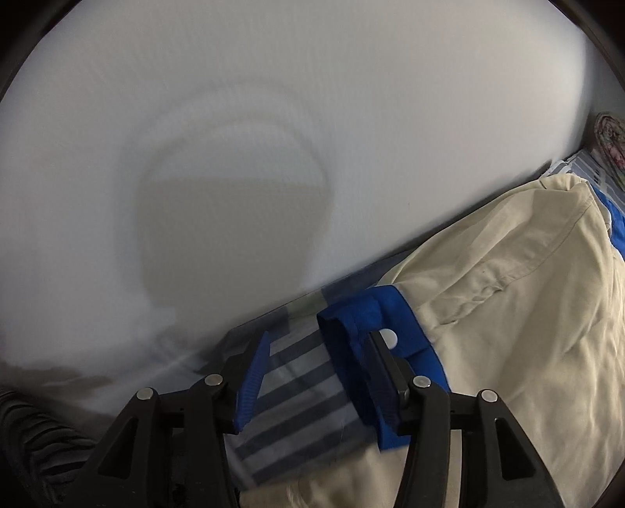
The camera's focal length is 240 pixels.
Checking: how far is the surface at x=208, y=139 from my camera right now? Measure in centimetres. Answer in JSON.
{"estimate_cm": 8.1}
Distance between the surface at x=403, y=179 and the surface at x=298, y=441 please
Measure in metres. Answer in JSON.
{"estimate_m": 0.172}
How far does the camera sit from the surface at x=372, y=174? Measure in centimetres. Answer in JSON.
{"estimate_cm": 13.2}
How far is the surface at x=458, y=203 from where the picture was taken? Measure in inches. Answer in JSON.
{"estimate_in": 7.6}
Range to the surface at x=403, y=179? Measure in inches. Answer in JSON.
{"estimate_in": 5.7}
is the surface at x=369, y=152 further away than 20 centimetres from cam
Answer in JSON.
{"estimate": false}
